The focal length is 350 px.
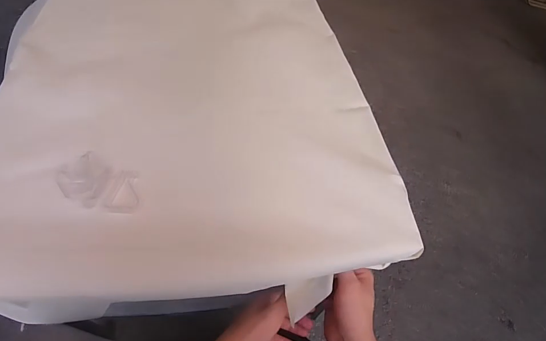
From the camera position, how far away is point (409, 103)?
119.2cm

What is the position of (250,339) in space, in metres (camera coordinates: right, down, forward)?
(-0.021, 0.172, 0.328)

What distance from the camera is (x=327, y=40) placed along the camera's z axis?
536 millimetres

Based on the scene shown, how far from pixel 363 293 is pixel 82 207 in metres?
0.33

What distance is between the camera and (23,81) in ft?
1.54

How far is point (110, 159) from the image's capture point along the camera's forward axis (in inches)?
15.14

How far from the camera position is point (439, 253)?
926 mm

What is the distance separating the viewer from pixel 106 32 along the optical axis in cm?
53.1

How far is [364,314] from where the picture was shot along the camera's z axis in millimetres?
365

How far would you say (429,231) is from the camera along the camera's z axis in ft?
3.14

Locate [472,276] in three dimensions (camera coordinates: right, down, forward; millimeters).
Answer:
(597, 310, 889)

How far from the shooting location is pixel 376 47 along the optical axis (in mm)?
1329

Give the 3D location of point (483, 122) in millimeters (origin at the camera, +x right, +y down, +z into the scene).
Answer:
(852, -195, 1223)
